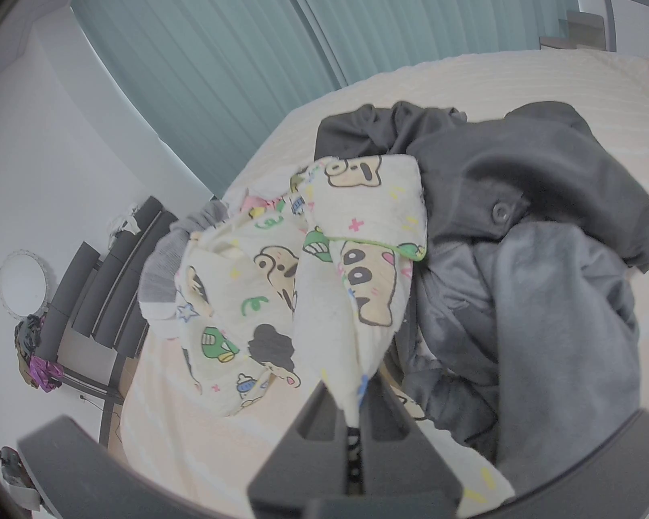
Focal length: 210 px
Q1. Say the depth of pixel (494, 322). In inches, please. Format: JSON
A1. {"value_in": 3.3}

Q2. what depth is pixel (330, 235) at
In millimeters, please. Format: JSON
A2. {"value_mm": 113}

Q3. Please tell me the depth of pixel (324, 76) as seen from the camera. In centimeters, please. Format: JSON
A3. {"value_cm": 103.4}

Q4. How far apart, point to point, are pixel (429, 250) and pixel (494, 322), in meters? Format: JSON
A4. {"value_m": 0.061}

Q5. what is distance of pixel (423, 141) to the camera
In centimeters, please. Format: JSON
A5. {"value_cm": 13.2}

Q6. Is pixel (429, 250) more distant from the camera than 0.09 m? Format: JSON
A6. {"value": true}

